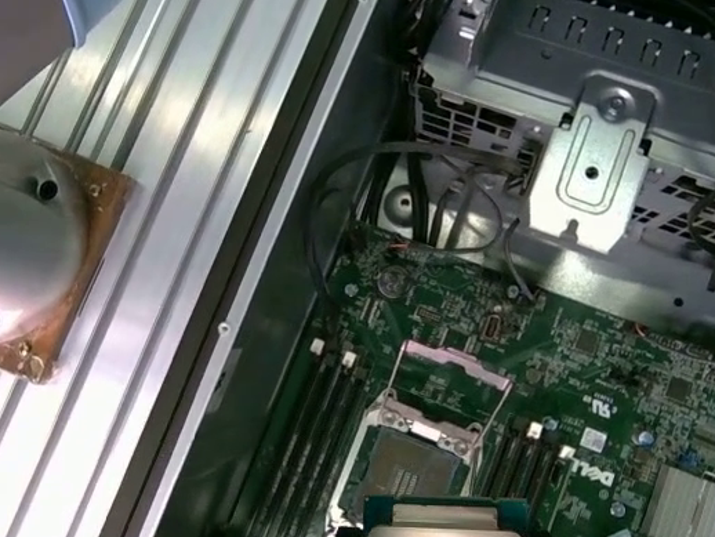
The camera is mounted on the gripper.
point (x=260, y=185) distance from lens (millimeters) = 208
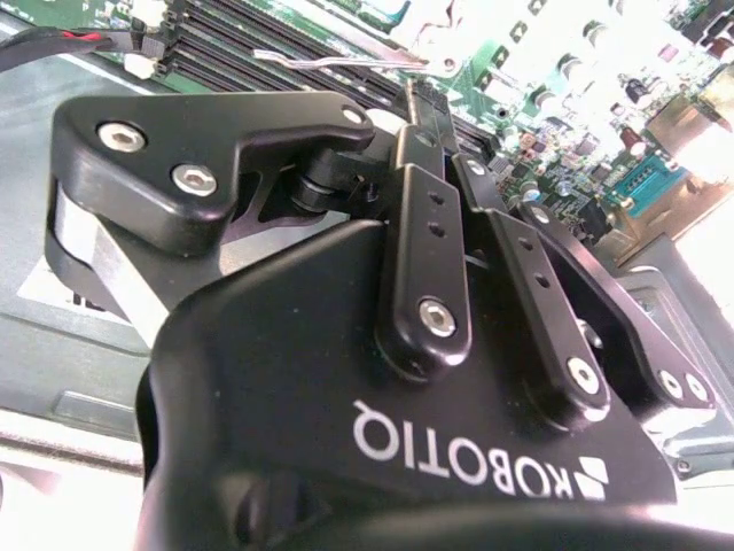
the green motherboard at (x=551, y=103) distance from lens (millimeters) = 190
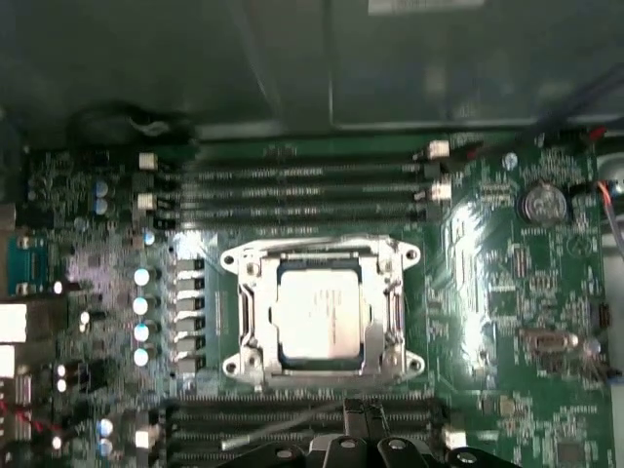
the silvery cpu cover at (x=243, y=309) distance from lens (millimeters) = 198
